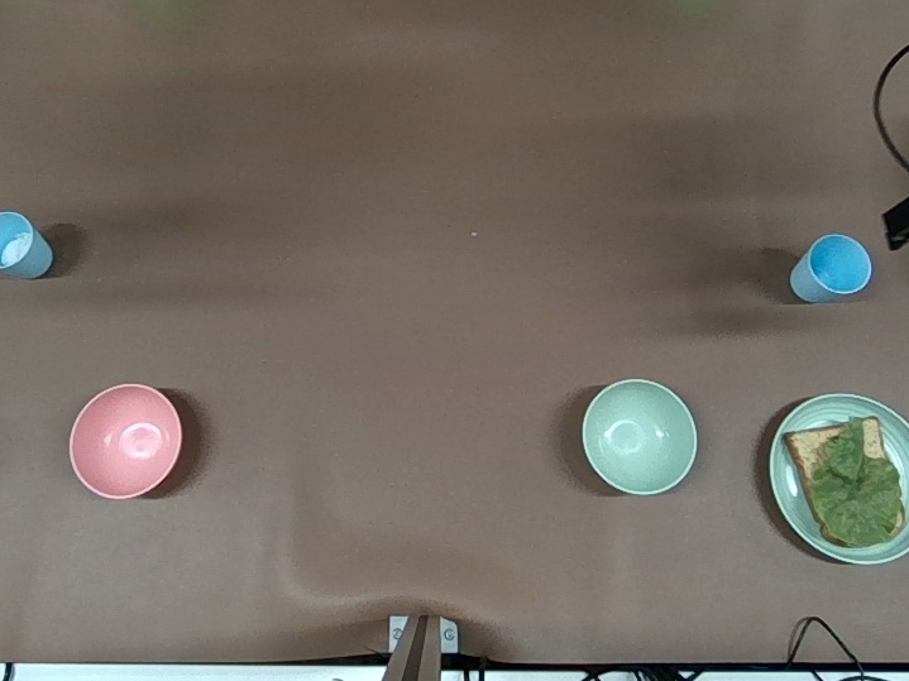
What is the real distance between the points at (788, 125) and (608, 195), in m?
0.28
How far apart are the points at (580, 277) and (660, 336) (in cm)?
12.5
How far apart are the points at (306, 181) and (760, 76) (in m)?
0.67
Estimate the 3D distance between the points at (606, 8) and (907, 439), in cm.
70.3
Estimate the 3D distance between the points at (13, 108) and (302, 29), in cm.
43.4
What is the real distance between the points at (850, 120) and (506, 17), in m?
0.51
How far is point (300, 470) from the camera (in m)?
1.02
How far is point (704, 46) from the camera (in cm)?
121.4
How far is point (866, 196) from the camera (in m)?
1.13
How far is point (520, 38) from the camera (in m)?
1.23
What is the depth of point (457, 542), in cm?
99.0
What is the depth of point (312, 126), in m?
1.18
